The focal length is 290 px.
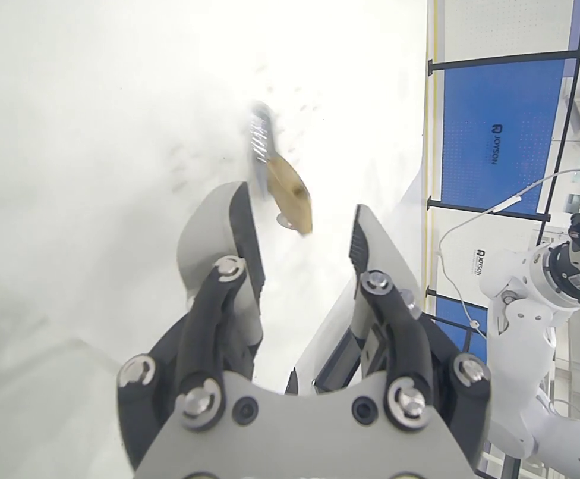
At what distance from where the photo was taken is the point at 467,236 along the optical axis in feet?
10.493

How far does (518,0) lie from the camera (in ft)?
5.618

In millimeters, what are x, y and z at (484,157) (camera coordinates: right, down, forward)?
(1870, -779, 2504)

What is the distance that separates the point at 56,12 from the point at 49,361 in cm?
13.5

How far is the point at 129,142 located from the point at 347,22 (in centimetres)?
21.2

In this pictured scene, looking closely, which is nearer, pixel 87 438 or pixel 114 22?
pixel 114 22

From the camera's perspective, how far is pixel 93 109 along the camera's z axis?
0.360 feet

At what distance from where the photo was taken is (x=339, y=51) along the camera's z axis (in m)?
0.224

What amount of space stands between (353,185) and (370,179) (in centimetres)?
4.8

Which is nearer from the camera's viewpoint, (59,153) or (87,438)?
(59,153)

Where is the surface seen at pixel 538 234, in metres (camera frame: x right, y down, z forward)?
(2.536, -0.038, 2.649)

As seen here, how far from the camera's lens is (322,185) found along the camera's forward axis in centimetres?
25.3

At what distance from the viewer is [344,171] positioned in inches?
10.99

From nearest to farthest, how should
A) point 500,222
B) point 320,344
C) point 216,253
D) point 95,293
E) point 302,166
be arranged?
point 216,253 → point 95,293 → point 302,166 → point 320,344 → point 500,222

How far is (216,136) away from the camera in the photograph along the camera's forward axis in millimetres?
155

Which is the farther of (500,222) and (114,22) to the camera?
(500,222)

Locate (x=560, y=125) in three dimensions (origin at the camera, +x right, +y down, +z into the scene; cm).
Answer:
(222.5, -92.7, 200.8)

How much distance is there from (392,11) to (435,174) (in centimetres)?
304.6

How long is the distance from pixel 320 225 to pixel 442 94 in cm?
289.3

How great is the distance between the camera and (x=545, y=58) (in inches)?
71.25

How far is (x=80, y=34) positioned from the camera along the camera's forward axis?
9.9cm

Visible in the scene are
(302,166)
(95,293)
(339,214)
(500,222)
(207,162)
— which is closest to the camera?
(95,293)

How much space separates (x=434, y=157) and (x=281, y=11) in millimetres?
3138
